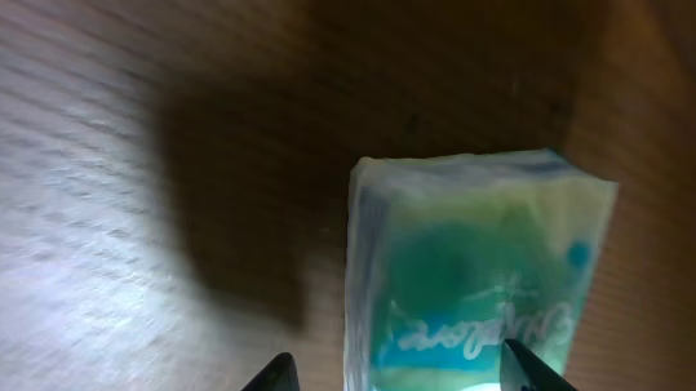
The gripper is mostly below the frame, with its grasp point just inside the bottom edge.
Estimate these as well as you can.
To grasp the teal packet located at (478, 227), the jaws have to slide right.
